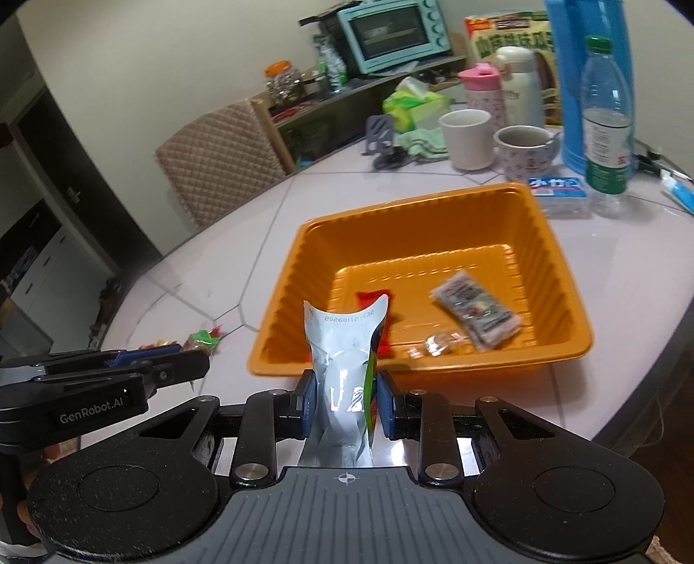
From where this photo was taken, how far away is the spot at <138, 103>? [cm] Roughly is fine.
101 centimetres
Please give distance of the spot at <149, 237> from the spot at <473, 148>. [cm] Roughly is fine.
153 centimetres
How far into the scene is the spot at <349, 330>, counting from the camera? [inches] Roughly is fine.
6 inches
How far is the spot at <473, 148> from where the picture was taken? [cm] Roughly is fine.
44 centimetres
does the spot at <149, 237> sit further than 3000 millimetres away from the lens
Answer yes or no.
no
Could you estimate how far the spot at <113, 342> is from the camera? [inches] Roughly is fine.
21 inches
